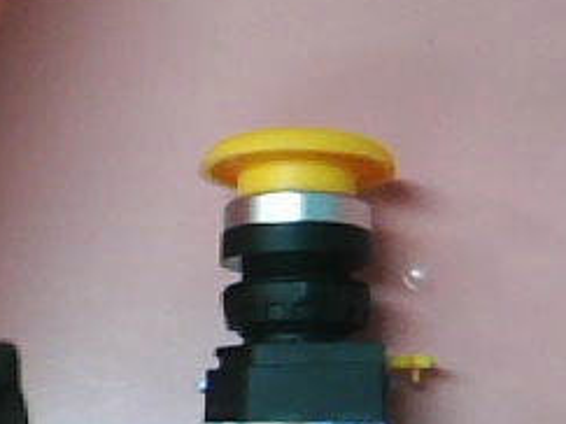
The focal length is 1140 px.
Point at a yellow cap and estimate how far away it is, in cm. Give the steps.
Location: (257, 161)
Endpoints: (203, 161), (394, 161)
Span in the image = 394 - 203 = 191 px
Actual span ≈ 3.7 cm
Depth = focal length × actual span / span in the image = 1140 × 3.7 / 191 = 22.1 cm
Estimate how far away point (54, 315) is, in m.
0.24
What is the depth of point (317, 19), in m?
0.27
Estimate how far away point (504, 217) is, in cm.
24.7
